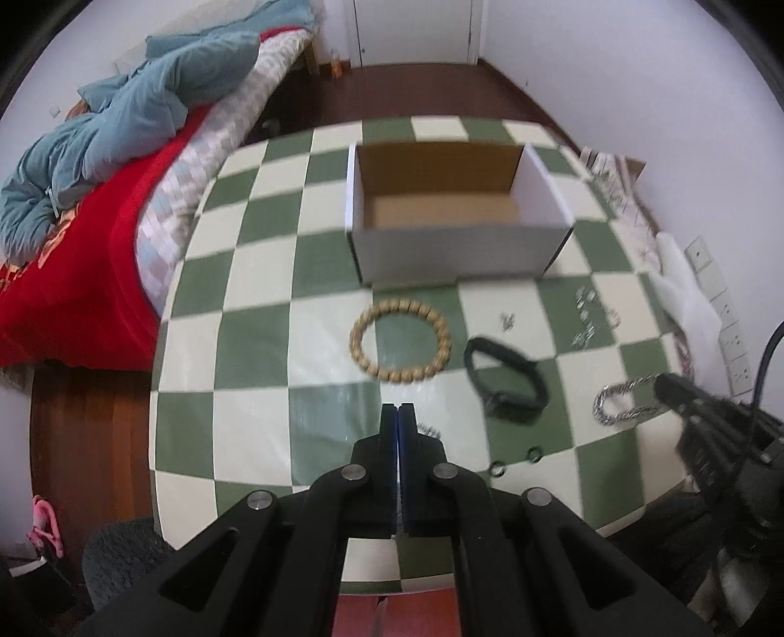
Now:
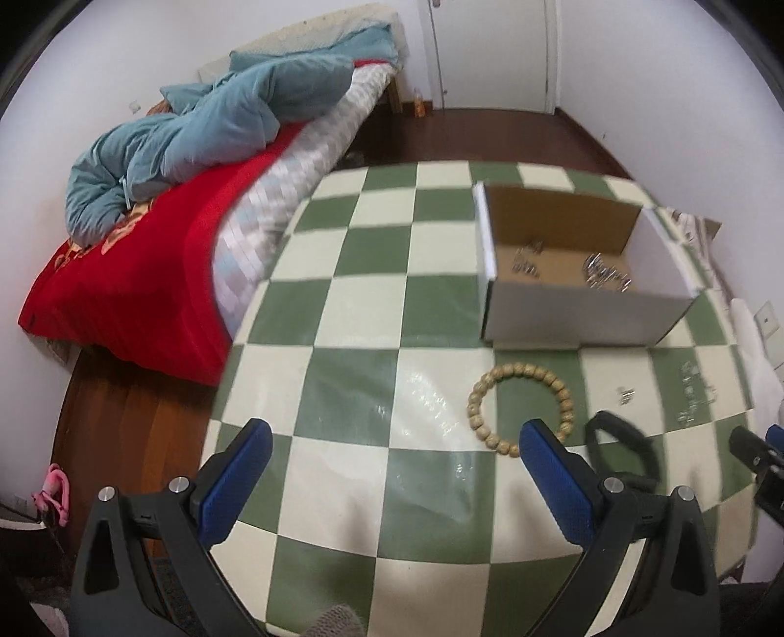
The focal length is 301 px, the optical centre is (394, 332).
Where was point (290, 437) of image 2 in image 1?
[212, 393]
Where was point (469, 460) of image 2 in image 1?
[356, 390]
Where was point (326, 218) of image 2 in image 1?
[230, 194]
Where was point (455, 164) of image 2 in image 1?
[351, 126]
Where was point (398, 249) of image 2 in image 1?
[290, 213]
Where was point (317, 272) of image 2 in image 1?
[223, 245]
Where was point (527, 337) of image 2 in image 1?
[402, 276]
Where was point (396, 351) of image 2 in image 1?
[288, 303]
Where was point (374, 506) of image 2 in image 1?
[282, 440]
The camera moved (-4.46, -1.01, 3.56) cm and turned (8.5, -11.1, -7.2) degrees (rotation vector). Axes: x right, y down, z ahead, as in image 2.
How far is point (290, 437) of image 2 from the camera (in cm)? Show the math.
Match in image 1: (212, 393)
Lens distortion: too large to triangulate
Estimated depth ≈ 21.5 cm
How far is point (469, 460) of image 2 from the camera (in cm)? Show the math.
Match in image 1: (356, 390)
Lens distortion: too large to triangulate
Estimated depth ≈ 18.9 cm
